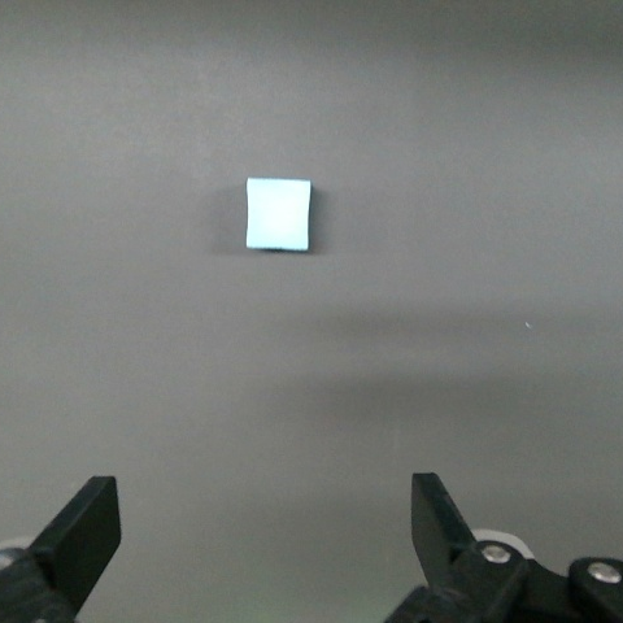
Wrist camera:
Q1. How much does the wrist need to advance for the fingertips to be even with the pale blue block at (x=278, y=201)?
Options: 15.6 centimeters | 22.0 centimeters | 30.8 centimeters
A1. 30.8 centimeters

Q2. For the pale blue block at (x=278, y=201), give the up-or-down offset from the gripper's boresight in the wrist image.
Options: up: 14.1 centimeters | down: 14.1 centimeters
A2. up: 14.1 centimeters

